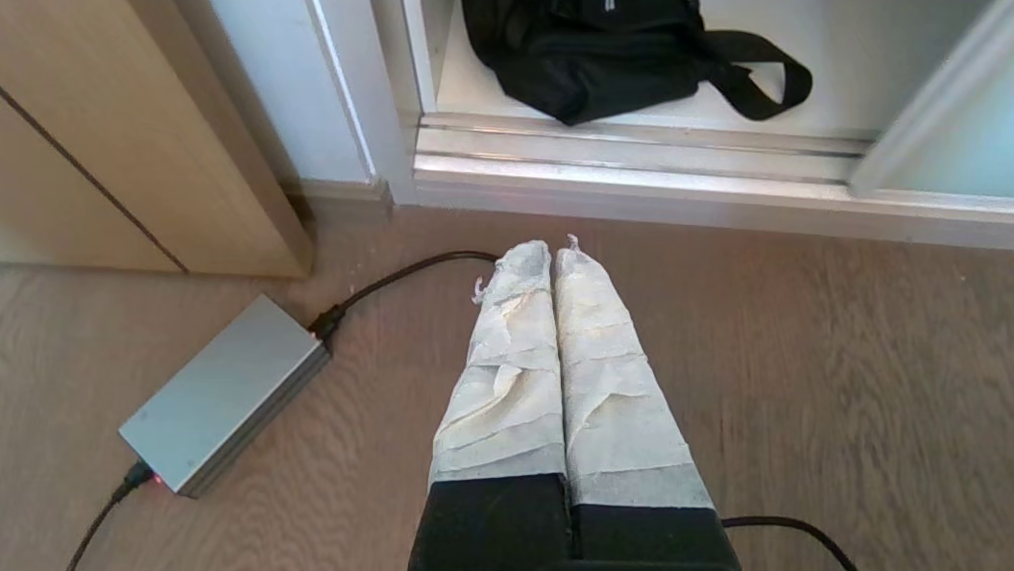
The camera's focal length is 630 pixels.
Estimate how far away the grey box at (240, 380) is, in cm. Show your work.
Physical size ≈ 21.3 cm
Edges: (153, 468), (297, 324)
Apparent size = √((297 − 153)² + (468 − 324)²) = 204 px
Depth = focal length × physical size / apparent size = 630 × 21.3 / 204 = 65.8 cm
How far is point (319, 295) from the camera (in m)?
0.794
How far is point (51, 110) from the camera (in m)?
0.500
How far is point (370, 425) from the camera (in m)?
0.725
